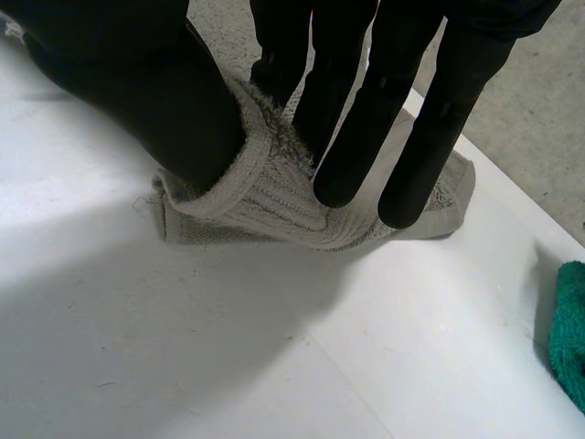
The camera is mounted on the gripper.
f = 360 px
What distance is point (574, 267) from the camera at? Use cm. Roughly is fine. 33 cm
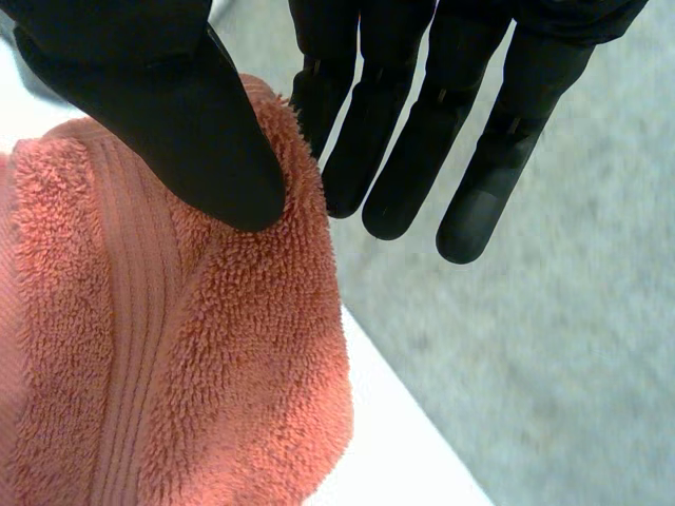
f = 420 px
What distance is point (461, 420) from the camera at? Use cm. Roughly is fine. 66 cm
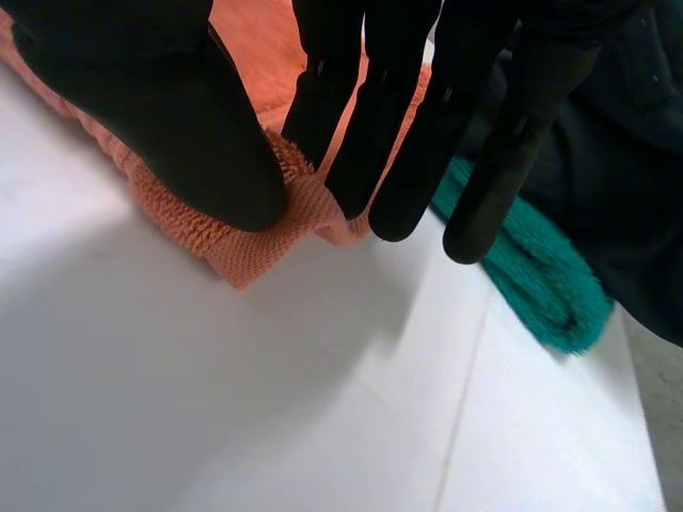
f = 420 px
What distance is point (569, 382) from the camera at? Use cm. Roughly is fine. 22 cm
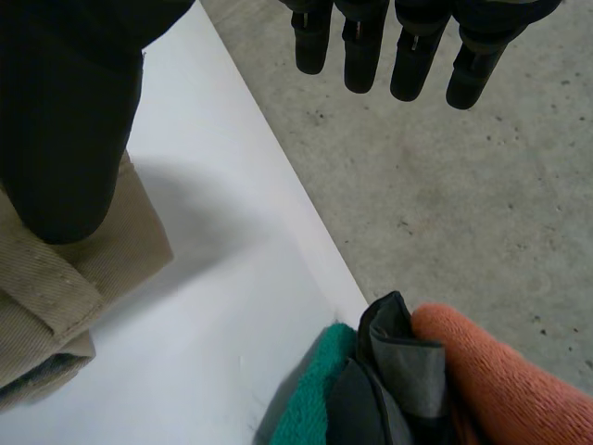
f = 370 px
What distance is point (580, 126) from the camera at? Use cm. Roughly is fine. 47 cm
